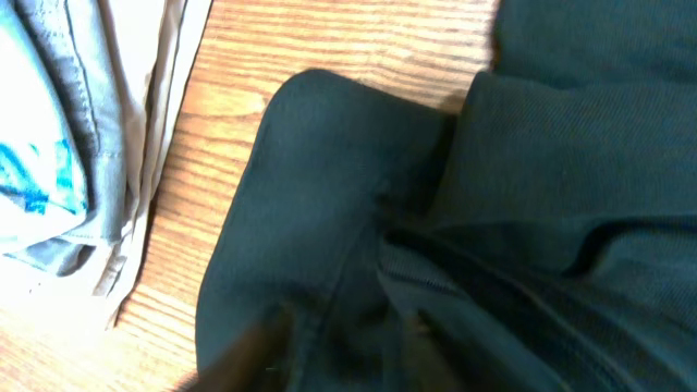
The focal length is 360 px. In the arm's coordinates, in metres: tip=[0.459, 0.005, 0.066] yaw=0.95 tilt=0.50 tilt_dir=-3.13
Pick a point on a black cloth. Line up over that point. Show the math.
Black cloth: at (407, 218)
Where the gripper would land: (393, 264)
Offset right in the picture ≈ 0.006 m
Offset up in the picture ≈ 0.022 m
Picture right, in the arm's axes = (cos(yaw), sin(yaw)) = (cos(0.95), sin(0.95)) = (0.582, 0.813)
Picture up, in the arm's axes = (-sin(yaw), cos(yaw)) = (-0.813, 0.582)
Move = offset right * picture right + offset up * picture up = 0.006 * (0.582, 0.813) + 0.022 * (-0.813, 0.582) = (-0.014, 0.018) m
New position = tip + move = (0.459, 0.005) + (-0.014, 0.018) = (0.445, 0.023) m
Distance to move = sqrt((-0.014)^2 + 0.018^2) = 0.023 m
Lined up before the move (within 0.02 m)? 0.023 >= 0.02, so no
